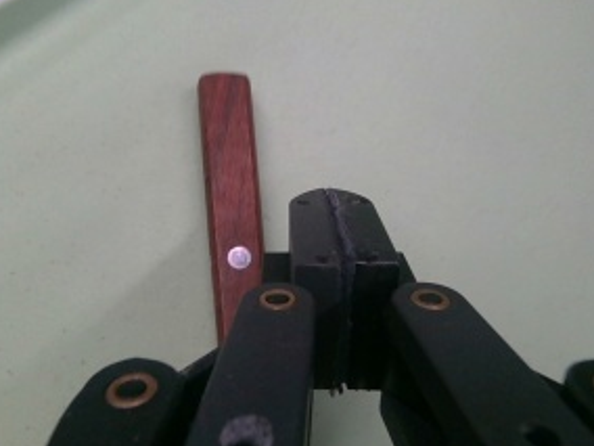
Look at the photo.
the wooden handle near (x=229, y=181) range from camera	132 millimeters
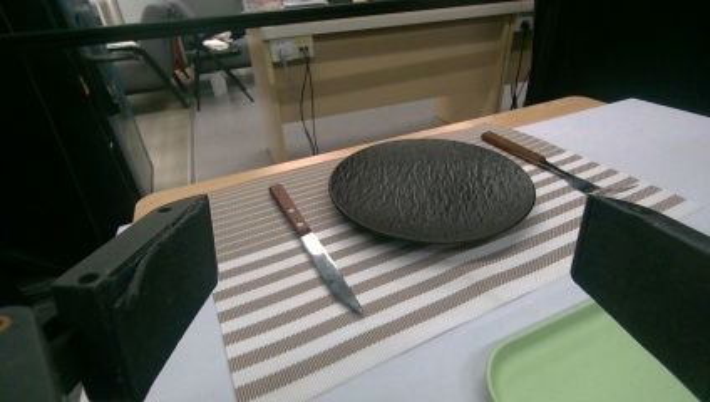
the knife near (x=313, y=248) range from camera	324 millimeters
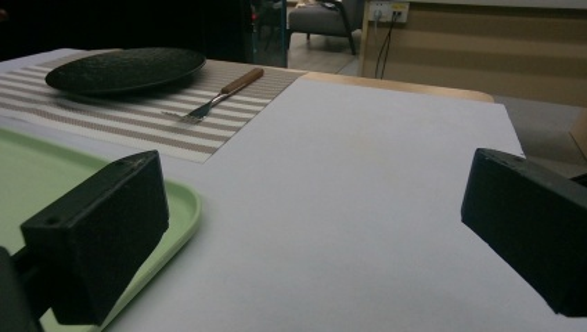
the plate near (x=125, y=68) range from camera	463 millimeters
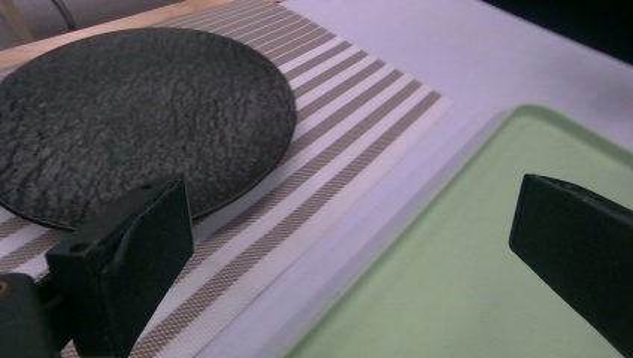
the light green tray near (x=462, y=291) range from camera	197 millimeters
